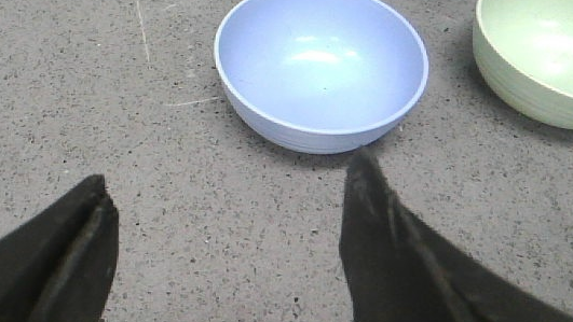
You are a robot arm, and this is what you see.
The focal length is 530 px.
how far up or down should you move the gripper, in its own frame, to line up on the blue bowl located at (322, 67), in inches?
1.6 inches down
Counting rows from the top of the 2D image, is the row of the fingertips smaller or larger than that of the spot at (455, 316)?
Smaller
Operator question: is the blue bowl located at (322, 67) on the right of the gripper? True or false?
True
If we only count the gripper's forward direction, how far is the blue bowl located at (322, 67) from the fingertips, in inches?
10.8 inches
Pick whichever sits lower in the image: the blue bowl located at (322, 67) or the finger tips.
The finger tips
